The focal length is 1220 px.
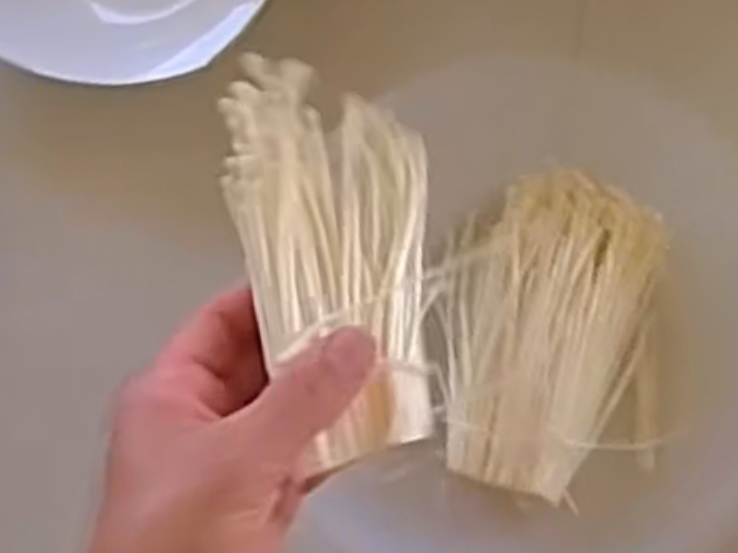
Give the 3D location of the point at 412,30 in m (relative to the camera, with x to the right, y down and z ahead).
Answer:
(0.023, -0.127, 0.624)

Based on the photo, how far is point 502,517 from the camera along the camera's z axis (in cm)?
56.7

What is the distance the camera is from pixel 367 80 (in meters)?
0.615

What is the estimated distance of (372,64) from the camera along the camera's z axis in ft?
2.025

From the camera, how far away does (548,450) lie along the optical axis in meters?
0.543

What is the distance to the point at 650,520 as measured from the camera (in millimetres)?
567

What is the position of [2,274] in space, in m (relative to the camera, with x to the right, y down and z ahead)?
(-0.188, -0.003, 0.678)

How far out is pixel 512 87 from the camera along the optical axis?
61.4cm

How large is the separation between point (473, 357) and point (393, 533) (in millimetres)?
86

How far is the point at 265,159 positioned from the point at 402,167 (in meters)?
0.050

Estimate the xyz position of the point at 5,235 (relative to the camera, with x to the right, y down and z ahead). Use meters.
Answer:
(-0.187, -0.023, 0.676)

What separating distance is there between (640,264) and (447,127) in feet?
0.398

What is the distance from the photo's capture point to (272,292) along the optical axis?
0.426 metres

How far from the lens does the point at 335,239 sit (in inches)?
17.08

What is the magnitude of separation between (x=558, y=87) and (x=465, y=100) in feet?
0.158

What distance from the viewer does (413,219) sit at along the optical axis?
1.431ft
